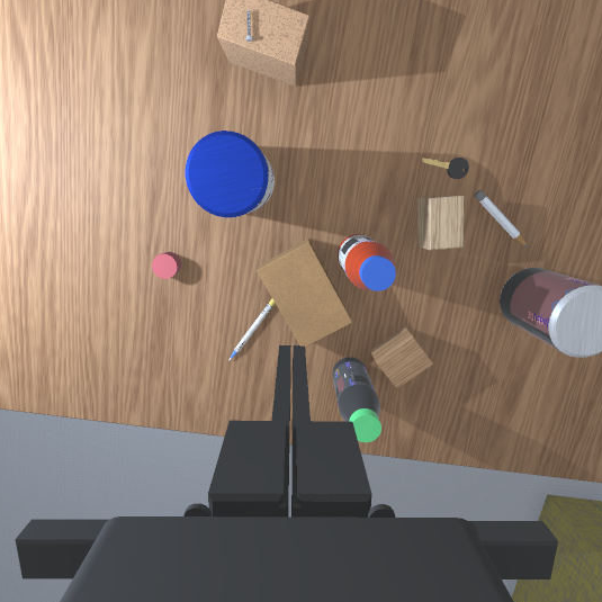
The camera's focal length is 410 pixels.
**Question:** Is the can seen at (228, 174) less than 9.8 inches from the camera?
**Answer:** no

**Question:** How far are the bolt seen at (249, 27) and the bottle seen at (367, 262) from each other in inches?
**Answer:** 9.1

**Question:** Please estimate how far the box seen at (304, 294) lies from the can seen at (228, 174). Measure in inches.
**Answer:** 6.2

**Question:** Is the bottle seen at (367, 262) in excess of 6 inches from the lens?
**Answer:** yes

**Question:** Say which is nearer to the lens: the box seen at (304, 294) or the bolt seen at (249, 27).
**Answer:** bolt

**Question:** So which is further, pixel (466, 353) or the block seen at (440, 222)?
**Answer:** pixel (466, 353)

**Question:** Along the viewing direction, how far away is the cap seen at (167, 264) in inches?
**Answer:** 18.6

**Question:** Out of pixel (16, 599) and the pen seen at (253, 328), which one is the farther away?
**Answer:** pixel (16, 599)

